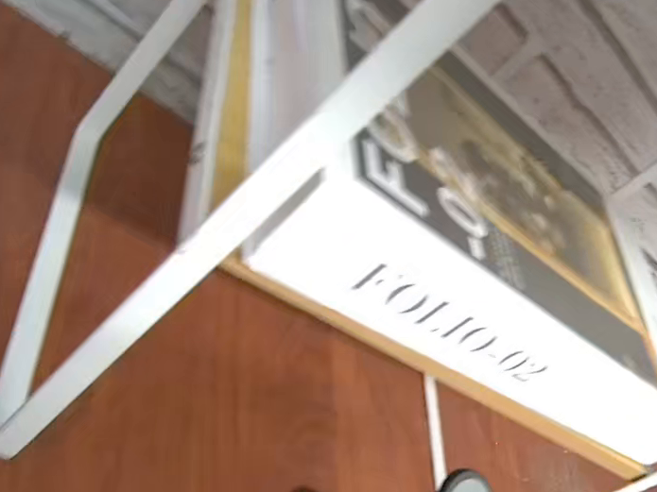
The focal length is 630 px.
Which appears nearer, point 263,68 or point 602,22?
point 263,68

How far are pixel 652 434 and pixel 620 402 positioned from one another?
0.046 m

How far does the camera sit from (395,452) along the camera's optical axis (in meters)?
0.448

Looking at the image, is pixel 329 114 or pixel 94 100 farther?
pixel 94 100

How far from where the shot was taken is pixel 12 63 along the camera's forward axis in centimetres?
43.8

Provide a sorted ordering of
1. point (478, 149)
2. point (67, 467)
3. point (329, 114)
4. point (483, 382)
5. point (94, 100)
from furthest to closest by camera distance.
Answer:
point (94, 100), point (67, 467), point (478, 149), point (483, 382), point (329, 114)

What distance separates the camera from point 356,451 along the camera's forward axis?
428 mm

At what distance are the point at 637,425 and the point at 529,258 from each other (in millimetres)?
110

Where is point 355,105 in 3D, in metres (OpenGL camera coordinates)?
(0.009, 0.032, -0.172)

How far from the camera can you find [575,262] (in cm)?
29.2

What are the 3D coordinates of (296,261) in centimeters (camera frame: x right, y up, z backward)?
(-0.8, -0.6, -20.6)

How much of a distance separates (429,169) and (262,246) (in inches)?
2.69

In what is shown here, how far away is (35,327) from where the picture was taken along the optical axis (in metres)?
0.345

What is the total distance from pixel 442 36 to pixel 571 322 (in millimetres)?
141

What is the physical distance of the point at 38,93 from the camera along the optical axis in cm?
43.9

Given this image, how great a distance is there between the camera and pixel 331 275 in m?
0.210

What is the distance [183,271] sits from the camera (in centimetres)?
21.7

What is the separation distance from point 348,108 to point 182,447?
23.9 cm

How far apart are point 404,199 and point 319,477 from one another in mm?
243

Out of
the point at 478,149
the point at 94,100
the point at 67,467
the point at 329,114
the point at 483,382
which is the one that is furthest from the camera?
the point at 94,100

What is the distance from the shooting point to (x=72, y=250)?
15.14 inches

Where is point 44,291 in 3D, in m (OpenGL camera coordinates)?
(-0.136, -0.025, -0.359)
